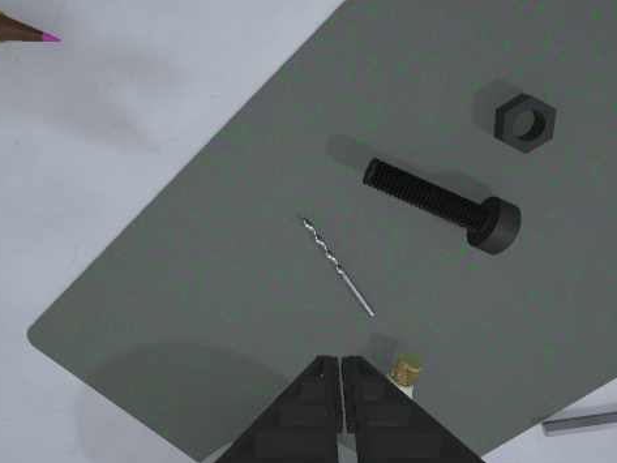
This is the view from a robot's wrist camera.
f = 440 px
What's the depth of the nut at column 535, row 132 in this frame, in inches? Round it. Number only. 7
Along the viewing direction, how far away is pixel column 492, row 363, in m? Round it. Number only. 0.23
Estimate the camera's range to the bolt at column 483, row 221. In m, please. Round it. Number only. 0.18
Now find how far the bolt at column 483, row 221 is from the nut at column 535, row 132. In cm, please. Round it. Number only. 4
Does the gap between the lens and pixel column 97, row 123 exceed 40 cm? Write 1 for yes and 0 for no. 0
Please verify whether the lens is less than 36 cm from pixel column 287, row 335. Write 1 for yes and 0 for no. 1
